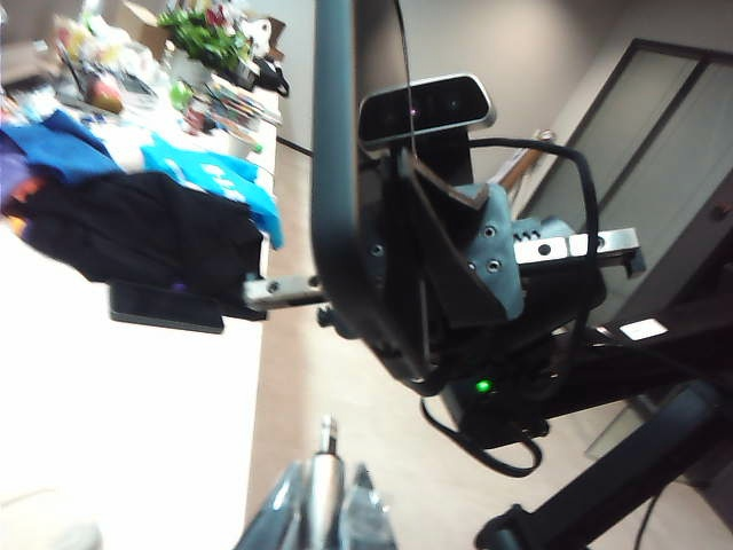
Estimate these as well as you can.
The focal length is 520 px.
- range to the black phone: 28.1 inches.
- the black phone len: 5.9 inches.
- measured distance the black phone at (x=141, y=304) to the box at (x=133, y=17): 51.9 inches.
